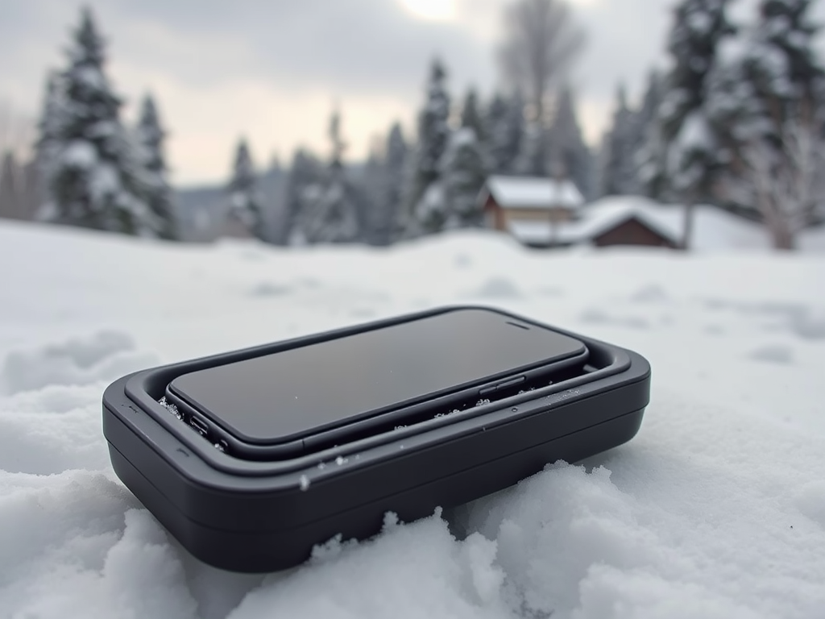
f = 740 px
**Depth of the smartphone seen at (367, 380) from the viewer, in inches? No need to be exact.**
Roughly 11 inches.

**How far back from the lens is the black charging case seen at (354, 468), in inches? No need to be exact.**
It's 10 inches away.

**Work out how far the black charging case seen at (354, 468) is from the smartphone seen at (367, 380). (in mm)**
About 35 millimetres, straight-line.

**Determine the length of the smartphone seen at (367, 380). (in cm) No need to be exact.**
My estimate is 14 centimetres.

